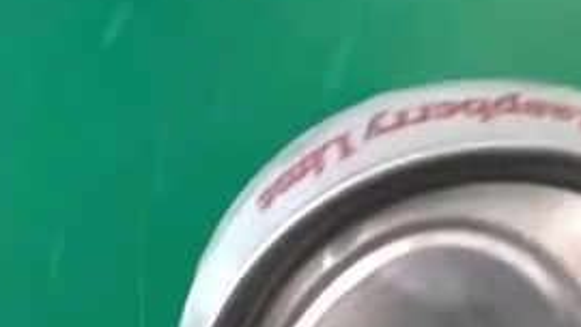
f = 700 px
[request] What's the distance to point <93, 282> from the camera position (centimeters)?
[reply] 18.6 centimeters
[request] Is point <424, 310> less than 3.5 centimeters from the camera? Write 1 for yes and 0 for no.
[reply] 0
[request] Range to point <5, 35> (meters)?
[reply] 0.186 meters
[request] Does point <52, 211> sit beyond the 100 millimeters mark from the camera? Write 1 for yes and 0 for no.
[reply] 1
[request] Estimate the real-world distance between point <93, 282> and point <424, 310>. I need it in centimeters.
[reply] 13.6 centimeters
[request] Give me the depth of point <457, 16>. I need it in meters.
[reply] 0.169 meters
